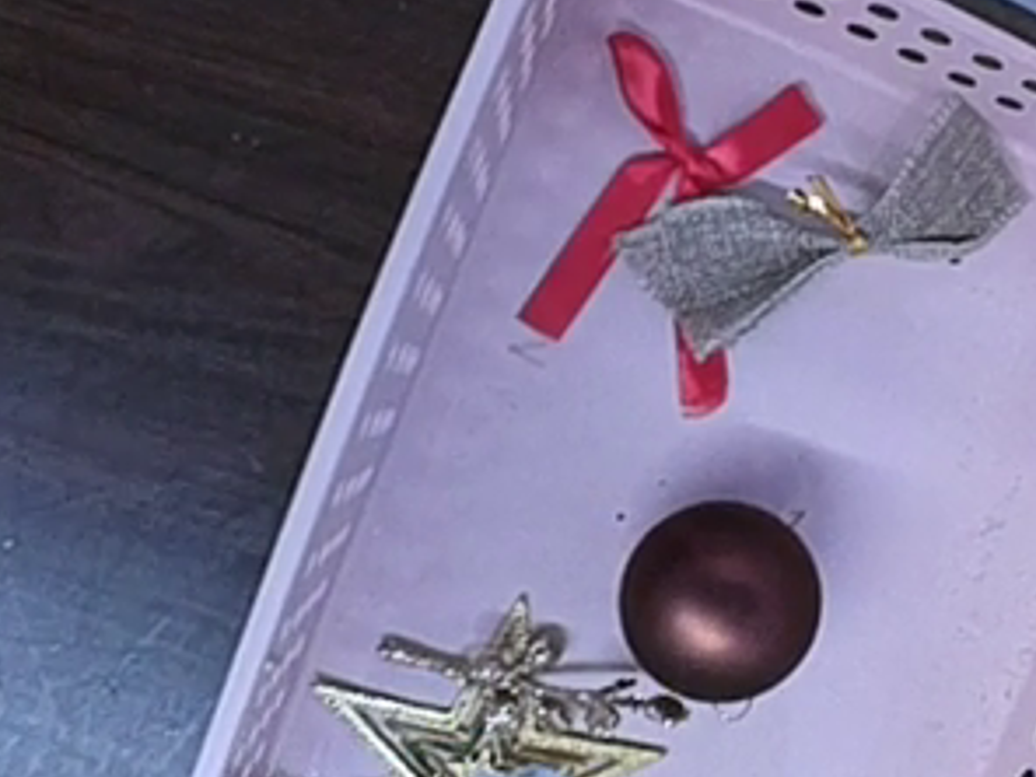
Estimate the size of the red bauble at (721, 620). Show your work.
Real size ≈ 4.7 cm
Endpoints: (721, 502), (721, 701)
Size in the image = 701 − 502 = 199 px
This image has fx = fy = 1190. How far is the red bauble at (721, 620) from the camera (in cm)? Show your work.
Distance from the camera = focal length × real size ÷ size in the image = 1190 × 4.7 ÷ 199 = 28.1 cm
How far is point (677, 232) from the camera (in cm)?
29.5
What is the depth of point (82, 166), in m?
0.30
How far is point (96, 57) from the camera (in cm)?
30.0
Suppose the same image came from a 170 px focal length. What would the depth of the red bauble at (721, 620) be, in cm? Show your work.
Distance from the camera = focal length × real size ÷ size in the image = 170 × 4.7 ÷ 199 = 4.0 cm
